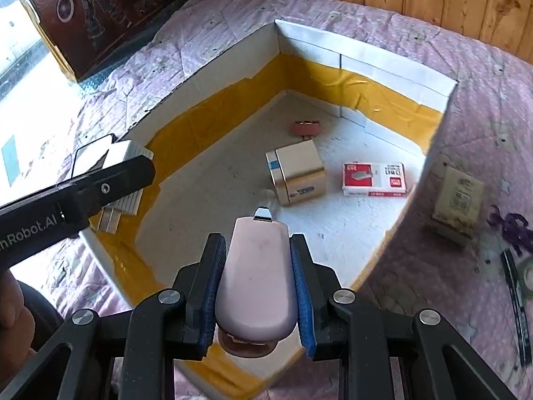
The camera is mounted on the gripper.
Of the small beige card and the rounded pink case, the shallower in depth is the rounded pink case.
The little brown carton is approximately 5.1 centimetres in width.
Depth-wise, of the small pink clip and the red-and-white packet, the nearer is the red-and-white packet.
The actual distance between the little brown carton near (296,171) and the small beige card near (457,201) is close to 17.2 centimetres.
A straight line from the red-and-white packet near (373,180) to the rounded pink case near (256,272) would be 22.2 centimetres long.
